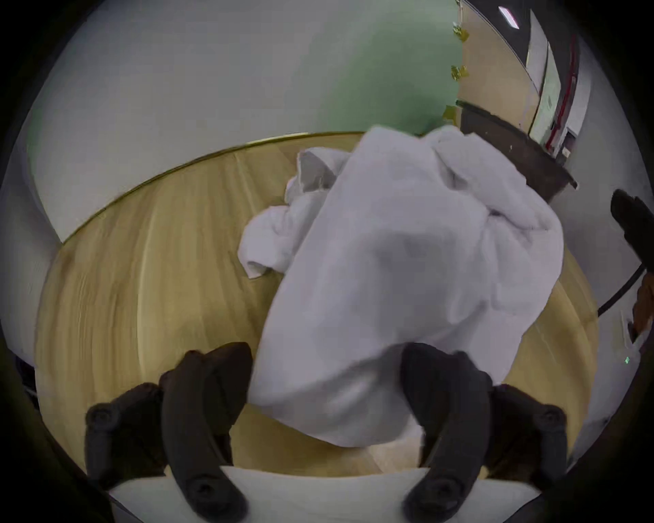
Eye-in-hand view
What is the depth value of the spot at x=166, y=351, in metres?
0.097 m

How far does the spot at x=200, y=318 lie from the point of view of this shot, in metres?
0.116 m

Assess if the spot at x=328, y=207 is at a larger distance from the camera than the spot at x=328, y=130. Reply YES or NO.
NO

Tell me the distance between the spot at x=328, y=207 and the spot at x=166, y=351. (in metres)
0.147 m

